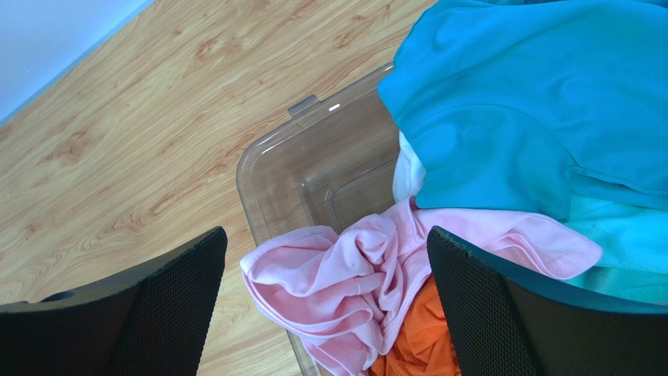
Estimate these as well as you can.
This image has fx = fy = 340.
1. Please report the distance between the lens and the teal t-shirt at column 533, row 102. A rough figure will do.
Close to 27 centimetres.
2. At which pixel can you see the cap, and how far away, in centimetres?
I don't see any cap in this image.
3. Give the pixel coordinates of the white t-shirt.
column 407, row 168
